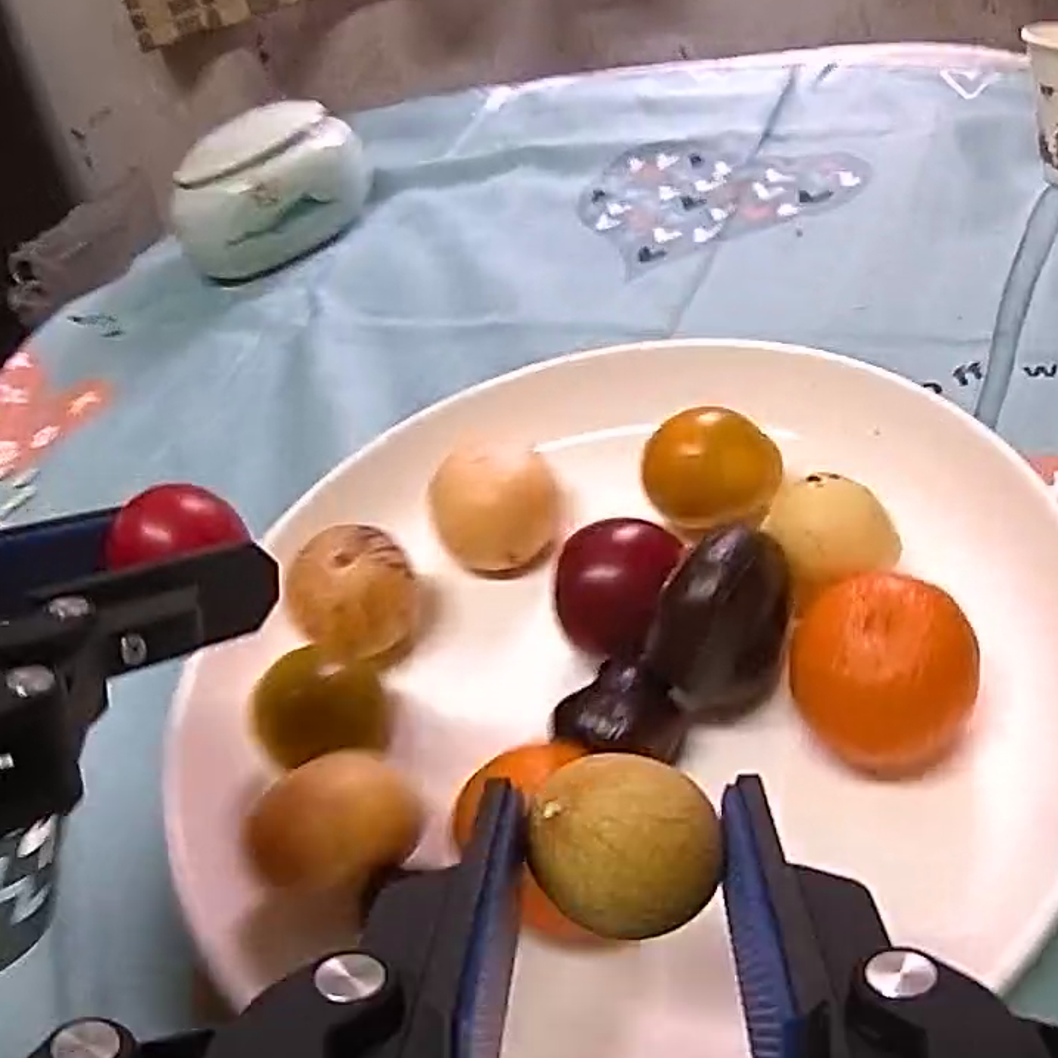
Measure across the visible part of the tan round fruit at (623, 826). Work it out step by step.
Actual span ~ 2.5 cm
Endpoints: (621, 754), (627, 940)
Span in the image = sqrt((627 - 621)**2 + (940 - 754)**2) = 186 px
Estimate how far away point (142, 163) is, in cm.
132.8
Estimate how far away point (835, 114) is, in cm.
50.9
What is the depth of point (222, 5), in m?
0.974
